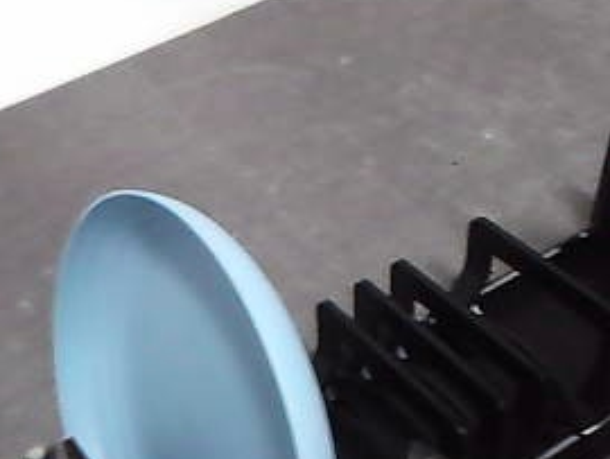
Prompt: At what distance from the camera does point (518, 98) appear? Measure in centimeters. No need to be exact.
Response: 75 cm

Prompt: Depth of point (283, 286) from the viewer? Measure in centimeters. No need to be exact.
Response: 63 cm

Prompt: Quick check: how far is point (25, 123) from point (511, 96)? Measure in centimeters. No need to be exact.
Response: 37 cm

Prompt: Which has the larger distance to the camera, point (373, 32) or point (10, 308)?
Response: Point (373, 32)

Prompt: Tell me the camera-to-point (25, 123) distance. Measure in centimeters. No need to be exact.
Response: 80 cm

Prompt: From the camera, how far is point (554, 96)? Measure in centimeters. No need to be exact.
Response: 75 cm

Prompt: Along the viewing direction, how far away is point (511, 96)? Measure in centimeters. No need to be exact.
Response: 76 cm

